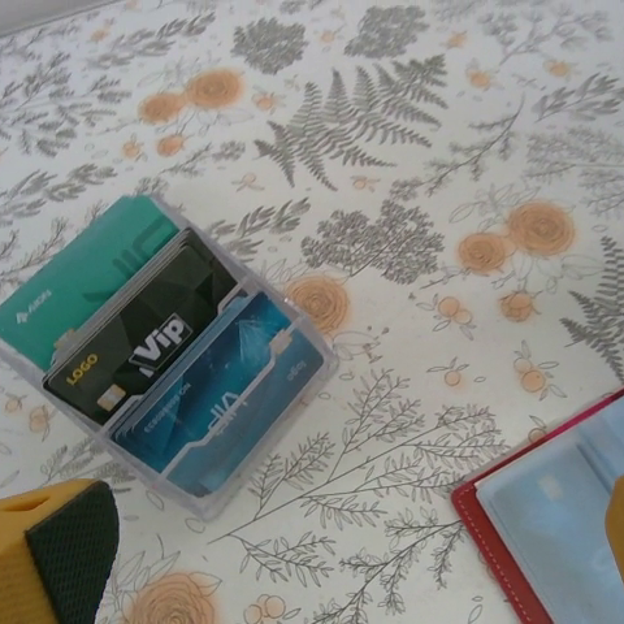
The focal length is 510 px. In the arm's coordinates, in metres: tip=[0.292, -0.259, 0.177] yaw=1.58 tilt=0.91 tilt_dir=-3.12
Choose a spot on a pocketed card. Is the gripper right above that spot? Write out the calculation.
Pocketed card: at (113, 367)
Spot straight below the gripper: (371, 542)
Error right in the picture ~ -0.114 m
Error up in the picture ~ 0.072 m
Picture right, in the arm's axes = (cos(yaw), sin(yaw)) = (cos(1.58), sin(1.58)) = (-0.009, 1.000)
Picture up, in the arm's axes = (-sin(yaw), cos(yaw)) = (-1.000, -0.009)
Move = error right * picture right + error up * picture up = -0.114 * (-0.009, 1.000) + 0.072 * (-1.000, -0.009) = (-0.071, -0.115) m
Target = tip + move = (0.292, -0.259) + (-0.071, -0.115) = (0.221, -0.374) m
Length of the move = sqrt((-0.071)**2 + (-0.115)**2) = 0.135 m
Lined up (within 0.02 m)? 0.135 >= 0.02, so no
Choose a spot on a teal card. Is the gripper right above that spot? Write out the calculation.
Teal card: at (78, 280)
Spot straight below the gripper: (371, 542)
Error right in the picture ~ -0.131 m
Error up in the picture ~ 0.109 m
Picture right, in the arm's axes = (cos(yaw), sin(yaw)) = (cos(1.58), sin(1.58)) = (-0.009, 1.000)
Picture up, in the arm's axes = (-sin(yaw), cos(yaw)) = (-1.000, -0.009)
Move = error right * picture right + error up * picture up = -0.131 * (-0.009, 1.000) + 0.109 * (-1.000, -0.009) = (-0.108, -0.132) m
Target = tip + move = (0.292, -0.259) + (-0.108, -0.132) = (0.184, -0.391) m
Length of the move = sqrt((-0.108)**2 + (-0.132)**2) = 0.171 m
Lined up (within 0.02 m)? 0.171 >= 0.02, so no
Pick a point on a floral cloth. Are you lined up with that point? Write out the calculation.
Floral cloth: at (506, 195)
Spot straight below the gripper: (371, 542)
Error right in the picture ~ 0.093 m
Error up in the picture ~ 0.200 m
Picture right, in the arm's axes = (cos(yaw), sin(yaw)) = (cos(1.58), sin(1.58)) = (-0.009, 1.000)
Picture up, in the arm's axes = (-sin(yaw), cos(yaw)) = (-1.000, -0.009)
Move = error right * picture right + error up * picture up = 0.093 * (-0.009, 1.000) + 0.200 * (-1.000, -0.009) = (-0.201, 0.091) m
Target = tip + move = (0.292, -0.259) + (-0.201, 0.091) = (0.091, -0.168) m
Length of the move = sqrt((-0.201)**2 + 0.091**2) = 0.221 m
Lined up (within 0.02 m)? 0.221 >= 0.02, so no
